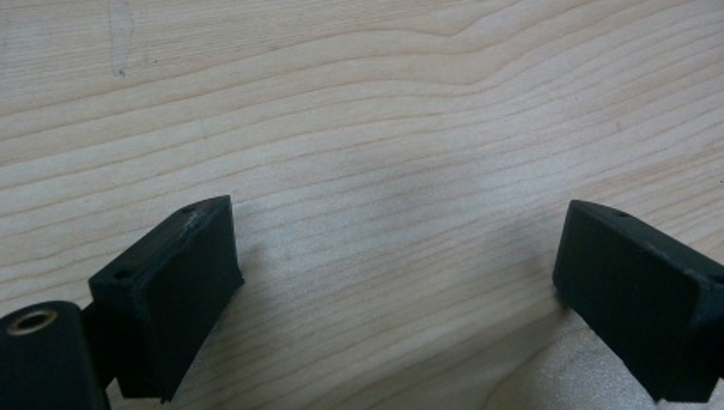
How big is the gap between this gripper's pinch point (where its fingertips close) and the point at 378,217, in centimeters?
0.9

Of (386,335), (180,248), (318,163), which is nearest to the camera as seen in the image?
(180,248)

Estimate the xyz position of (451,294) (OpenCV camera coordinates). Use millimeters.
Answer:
(24, 24, 98)

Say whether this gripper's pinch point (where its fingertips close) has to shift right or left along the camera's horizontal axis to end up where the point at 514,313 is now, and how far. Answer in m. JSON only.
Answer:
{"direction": "right", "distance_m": 0.030}

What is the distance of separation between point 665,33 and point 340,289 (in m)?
0.16

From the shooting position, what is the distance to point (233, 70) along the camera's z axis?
13.2 cm

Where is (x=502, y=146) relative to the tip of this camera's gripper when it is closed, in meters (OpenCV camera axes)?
(0.035, -0.026, 0.005)

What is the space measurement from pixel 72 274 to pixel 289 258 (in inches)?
2.32

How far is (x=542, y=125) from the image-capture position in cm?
12.2

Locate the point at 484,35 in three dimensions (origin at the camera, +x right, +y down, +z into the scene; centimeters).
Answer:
(4.6, -6.5, 14.1)

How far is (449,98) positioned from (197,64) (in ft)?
0.30

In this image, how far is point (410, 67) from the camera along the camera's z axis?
0.437 feet

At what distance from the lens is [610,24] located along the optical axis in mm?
143

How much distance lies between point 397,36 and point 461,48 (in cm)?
2.5

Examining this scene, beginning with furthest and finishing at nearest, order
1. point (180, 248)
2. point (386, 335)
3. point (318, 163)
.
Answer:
1. point (318, 163)
2. point (386, 335)
3. point (180, 248)

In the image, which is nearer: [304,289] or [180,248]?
[180,248]

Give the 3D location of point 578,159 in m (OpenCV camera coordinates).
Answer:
(0.068, -0.014, 0.116)

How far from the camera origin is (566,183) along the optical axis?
0.369 feet

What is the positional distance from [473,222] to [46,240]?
12.2 centimetres

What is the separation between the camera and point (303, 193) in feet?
0.36

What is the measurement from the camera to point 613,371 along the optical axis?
0.293 feet

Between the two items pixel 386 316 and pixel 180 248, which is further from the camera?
pixel 386 316

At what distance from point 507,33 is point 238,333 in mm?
140

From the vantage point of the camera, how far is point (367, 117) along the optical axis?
4.85 inches

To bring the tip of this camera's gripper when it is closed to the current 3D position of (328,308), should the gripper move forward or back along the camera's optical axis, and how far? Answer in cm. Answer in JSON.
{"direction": "back", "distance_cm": 1.7}

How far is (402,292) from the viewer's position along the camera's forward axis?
9.8cm

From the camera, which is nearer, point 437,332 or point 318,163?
point 437,332
